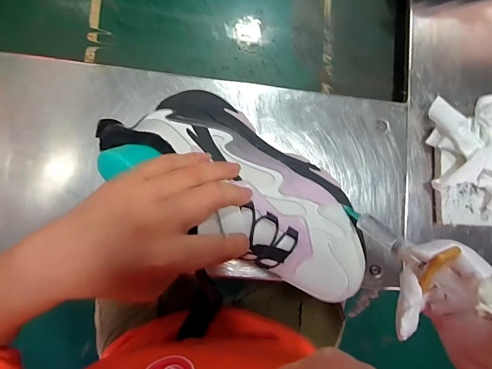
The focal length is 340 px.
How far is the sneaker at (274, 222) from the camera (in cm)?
30.7
